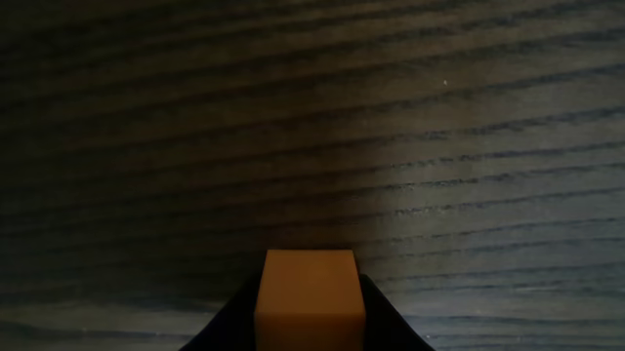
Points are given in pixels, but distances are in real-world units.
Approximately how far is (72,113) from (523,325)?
15.0 centimetres

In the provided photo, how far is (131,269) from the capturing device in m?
0.10

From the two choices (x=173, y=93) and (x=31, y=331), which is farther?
(x=31, y=331)

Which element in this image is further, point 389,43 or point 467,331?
point 467,331

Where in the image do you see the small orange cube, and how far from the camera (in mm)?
[310, 293], 78 mm

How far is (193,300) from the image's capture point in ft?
0.33

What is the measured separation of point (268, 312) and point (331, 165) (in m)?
0.04

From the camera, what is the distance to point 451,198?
0.290ft

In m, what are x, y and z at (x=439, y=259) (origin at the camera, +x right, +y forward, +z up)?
(0.041, 0.095, -0.025)

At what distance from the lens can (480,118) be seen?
0.08 meters

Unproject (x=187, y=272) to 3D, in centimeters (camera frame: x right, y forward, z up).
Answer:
(-3.6, 9.6, -2.9)

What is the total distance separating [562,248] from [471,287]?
29 millimetres

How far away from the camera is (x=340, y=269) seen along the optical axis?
0.282 feet

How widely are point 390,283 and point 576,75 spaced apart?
74mm

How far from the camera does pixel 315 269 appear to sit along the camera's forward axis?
0.09 m

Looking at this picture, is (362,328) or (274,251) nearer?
(362,328)

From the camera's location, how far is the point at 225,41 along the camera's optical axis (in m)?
0.07

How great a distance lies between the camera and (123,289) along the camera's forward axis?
9.9cm
